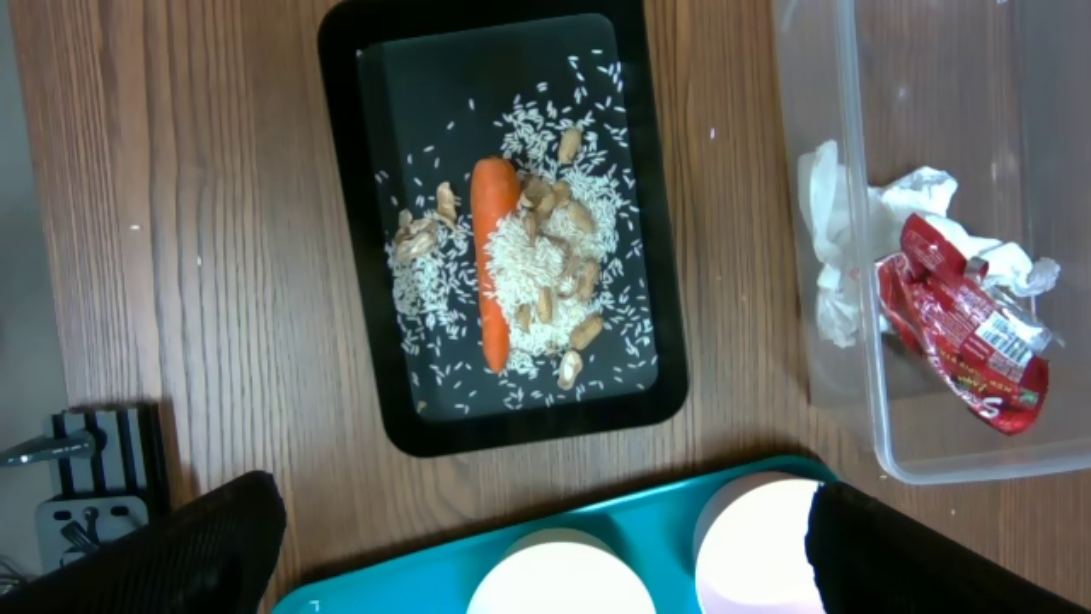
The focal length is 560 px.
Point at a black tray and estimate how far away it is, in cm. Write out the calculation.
Position in the image: (403, 84)
Opposite edges: (352, 234), (661, 193)
Span in pixels = √((661 - 352)² + (234 - 193)²) = 312 px
Real span ≈ 20.0 cm
Distance from the camera = focal length × real span / span in pixels = 560 × 20.0 / 312 = 35.9 cm
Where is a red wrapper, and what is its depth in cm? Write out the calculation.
Position in the image: (952, 324)
Opposite edges: (894, 255), (1040, 405)
Span in pixels = √((1040 - 894)² + (405 - 255)²) = 209 px
Real span ≈ 11.9 cm
Distance from the camera = focal length × real span / span in pixels = 560 × 11.9 / 209 = 31.9 cm
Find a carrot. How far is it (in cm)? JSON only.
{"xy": [495, 188], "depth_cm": 32.9}
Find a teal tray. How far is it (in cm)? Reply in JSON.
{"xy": [645, 521], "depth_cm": 37.9}
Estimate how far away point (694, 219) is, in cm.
36.4
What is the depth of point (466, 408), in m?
0.371
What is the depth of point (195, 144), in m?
0.352
